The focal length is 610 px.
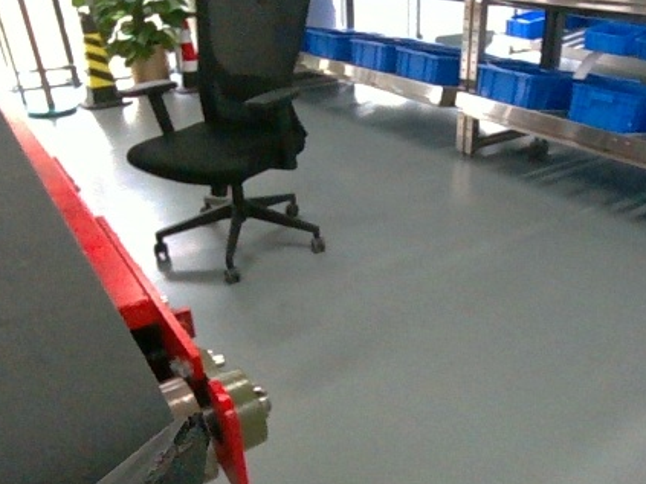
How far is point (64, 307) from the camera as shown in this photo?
1.859ft

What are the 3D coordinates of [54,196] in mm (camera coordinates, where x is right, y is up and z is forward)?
(-335, 56, 826)

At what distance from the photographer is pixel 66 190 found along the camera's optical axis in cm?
84.2

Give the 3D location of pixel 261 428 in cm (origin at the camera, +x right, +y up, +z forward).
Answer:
(-4.6, -14.3, 47.0)

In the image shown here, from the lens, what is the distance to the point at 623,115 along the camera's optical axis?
2404 millimetres

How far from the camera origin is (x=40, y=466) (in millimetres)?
405

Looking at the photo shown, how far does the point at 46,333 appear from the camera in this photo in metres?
0.529

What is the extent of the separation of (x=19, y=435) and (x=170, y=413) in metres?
0.095

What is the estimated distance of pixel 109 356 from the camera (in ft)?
1.626

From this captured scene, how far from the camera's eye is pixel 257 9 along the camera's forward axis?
231.3 centimetres

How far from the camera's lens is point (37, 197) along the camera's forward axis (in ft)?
2.686

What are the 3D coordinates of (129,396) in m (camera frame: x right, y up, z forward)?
(-0.139, -0.112, 0.455)

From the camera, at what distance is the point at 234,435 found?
448mm

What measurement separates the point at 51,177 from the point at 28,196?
0.212 ft
